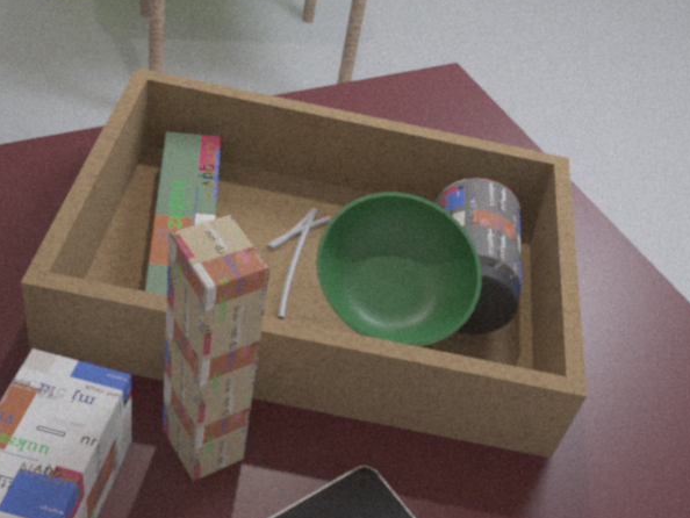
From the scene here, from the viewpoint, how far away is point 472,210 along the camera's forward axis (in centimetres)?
72.4

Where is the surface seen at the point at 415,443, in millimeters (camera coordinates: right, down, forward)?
(50, 131, 649)

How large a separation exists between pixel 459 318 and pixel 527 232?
206 mm

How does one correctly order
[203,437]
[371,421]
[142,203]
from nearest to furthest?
[203,437] < [371,421] < [142,203]

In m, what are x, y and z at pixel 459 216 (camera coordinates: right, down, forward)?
(0.090, -0.034, 0.724)

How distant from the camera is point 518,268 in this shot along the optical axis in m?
0.706

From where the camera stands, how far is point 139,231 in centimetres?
74.9

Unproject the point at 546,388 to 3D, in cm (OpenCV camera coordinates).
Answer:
(13.4, 8.6, 60.6)

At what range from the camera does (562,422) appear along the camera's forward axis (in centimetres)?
62.8

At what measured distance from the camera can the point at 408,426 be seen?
0.655 metres

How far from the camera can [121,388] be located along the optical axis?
55.4cm

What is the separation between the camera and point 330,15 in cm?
223.9

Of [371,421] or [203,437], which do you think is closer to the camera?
[203,437]

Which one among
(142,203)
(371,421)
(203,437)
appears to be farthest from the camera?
(142,203)

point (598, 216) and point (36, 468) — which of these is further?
point (598, 216)

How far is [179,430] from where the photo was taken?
1.940 feet

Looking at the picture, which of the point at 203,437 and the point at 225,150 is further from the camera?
the point at 225,150

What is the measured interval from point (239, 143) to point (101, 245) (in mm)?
157

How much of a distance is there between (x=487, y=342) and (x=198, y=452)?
25.8 cm

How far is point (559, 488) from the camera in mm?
642

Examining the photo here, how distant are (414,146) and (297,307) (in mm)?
180

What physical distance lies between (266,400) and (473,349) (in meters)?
0.171

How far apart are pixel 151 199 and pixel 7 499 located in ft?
1.110
